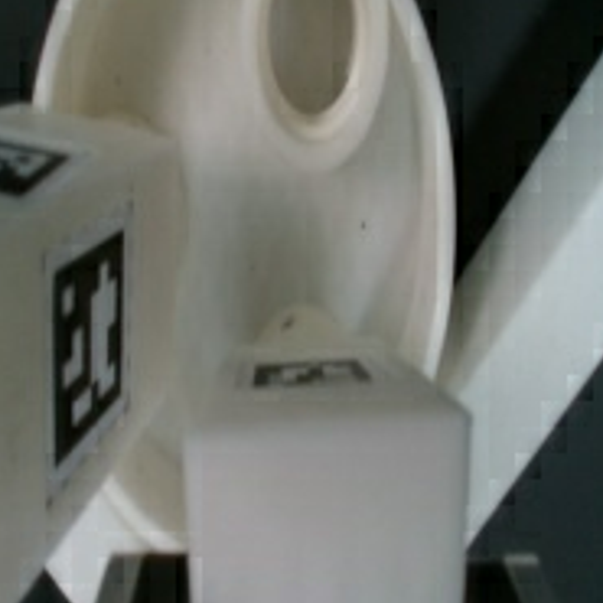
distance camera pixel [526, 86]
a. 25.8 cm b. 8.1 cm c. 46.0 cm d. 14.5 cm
d. 14.5 cm
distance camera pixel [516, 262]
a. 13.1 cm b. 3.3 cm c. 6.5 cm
a. 13.1 cm
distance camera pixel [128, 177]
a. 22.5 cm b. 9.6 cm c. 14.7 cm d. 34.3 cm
b. 9.6 cm
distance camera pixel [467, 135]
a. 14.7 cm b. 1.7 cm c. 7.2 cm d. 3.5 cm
a. 14.7 cm
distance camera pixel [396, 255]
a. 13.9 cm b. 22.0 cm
a. 13.9 cm
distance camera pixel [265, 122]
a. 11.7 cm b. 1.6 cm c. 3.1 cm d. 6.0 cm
a. 11.7 cm
